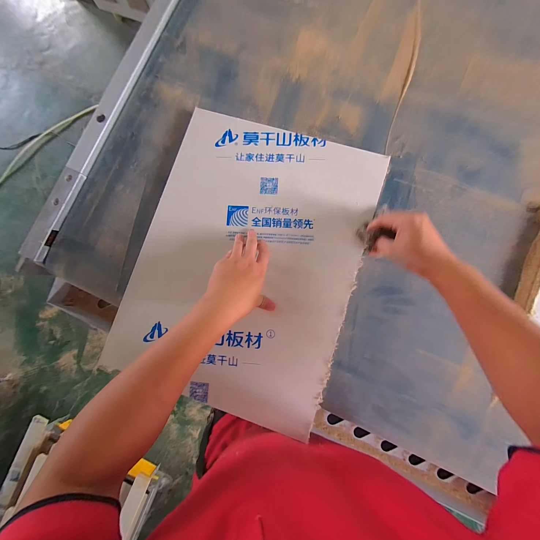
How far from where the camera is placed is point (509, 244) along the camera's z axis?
422mm

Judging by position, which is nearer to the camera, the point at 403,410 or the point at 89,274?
the point at 403,410

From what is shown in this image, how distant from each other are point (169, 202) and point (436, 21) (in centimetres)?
66.7

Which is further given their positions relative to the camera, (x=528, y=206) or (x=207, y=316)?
(x=528, y=206)

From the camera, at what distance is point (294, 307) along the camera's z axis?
0.419 meters

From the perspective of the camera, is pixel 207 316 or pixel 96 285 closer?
pixel 207 316

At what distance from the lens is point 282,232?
0.432 metres

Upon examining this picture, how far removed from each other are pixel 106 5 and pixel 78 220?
204.5 cm

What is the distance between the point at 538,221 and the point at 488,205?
0.088 m

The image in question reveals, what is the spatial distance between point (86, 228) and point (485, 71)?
2.852ft

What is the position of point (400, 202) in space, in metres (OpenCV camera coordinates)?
(0.251, -0.129, 0.440)

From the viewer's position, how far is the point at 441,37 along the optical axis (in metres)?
0.471

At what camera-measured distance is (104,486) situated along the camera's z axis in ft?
0.774

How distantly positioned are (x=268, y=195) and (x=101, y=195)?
1.179 feet

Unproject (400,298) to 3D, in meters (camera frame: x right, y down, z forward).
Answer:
(0.236, 0.052, 0.415)

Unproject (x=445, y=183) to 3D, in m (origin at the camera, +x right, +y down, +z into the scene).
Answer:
(0.336, -0.166, 0.437)

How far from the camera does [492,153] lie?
17.29 inches

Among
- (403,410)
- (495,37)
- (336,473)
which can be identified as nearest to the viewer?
(336,473)

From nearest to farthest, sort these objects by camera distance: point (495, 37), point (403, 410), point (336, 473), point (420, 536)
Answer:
point (420, 536) < point (336, 473) < point (403, 410) < point (495, 37)

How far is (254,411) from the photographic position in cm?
39.8

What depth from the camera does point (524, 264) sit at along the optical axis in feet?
1.352

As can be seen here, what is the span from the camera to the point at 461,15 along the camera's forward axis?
47.6cm

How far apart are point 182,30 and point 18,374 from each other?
2126 mm
